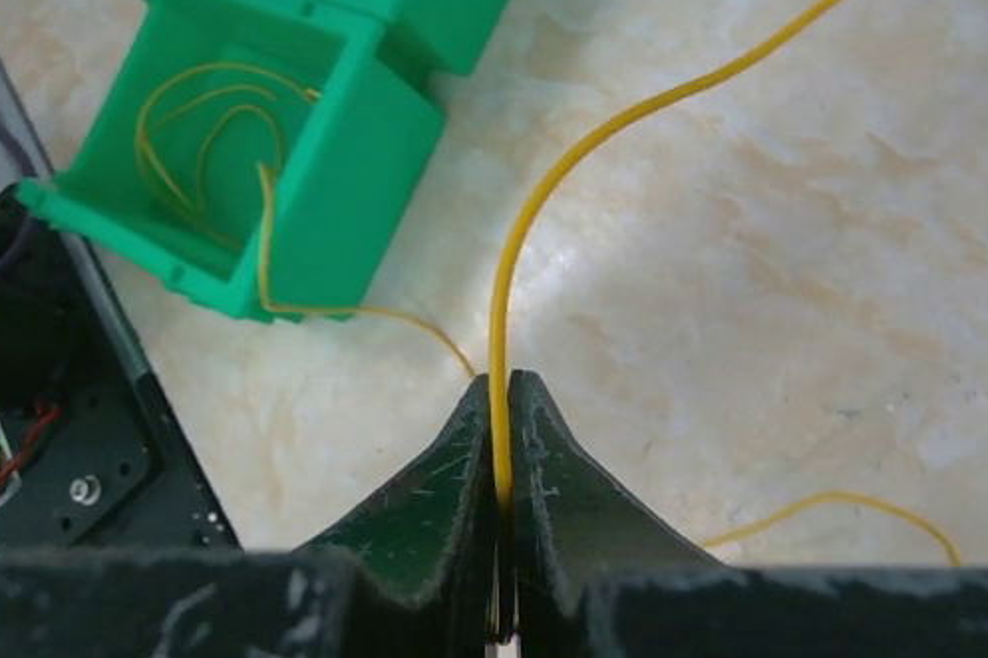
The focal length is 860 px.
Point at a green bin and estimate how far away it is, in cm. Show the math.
Pixel: (370, 124)
Edges: (169, 286), (313, 3)
Apparent size = √((313 − 169)² + (286 − 3)²) = 318 px
True size ≈ 12.0 cm
Distance from the camera = focal length × true size ÷ apparent size = 860 × 12.0 ÷ 318 = 32.5 cm
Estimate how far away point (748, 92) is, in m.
0.337
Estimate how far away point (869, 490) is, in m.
0.288
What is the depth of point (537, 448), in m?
0.106
